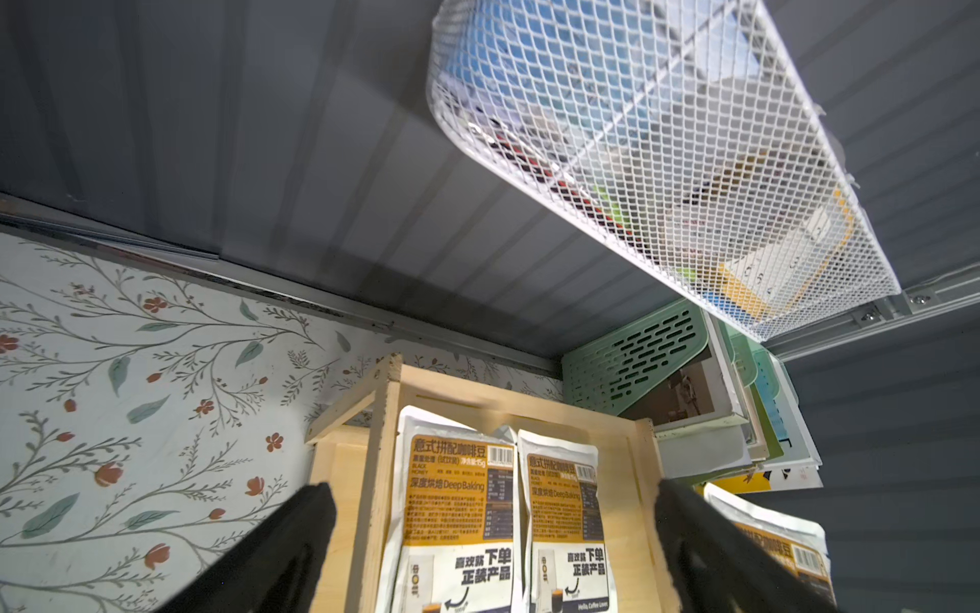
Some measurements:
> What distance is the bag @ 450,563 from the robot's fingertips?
5.3 in
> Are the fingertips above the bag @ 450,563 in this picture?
yes
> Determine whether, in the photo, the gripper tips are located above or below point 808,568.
above
